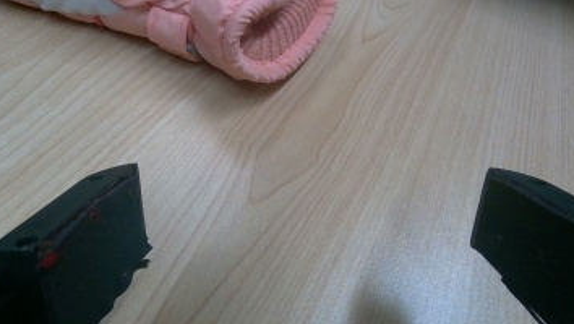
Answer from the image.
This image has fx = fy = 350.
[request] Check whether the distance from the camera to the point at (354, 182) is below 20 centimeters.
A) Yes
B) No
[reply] A
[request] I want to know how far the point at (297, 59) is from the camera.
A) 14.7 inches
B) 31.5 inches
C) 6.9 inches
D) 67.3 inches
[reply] C
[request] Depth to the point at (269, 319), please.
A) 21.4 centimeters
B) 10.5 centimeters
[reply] B
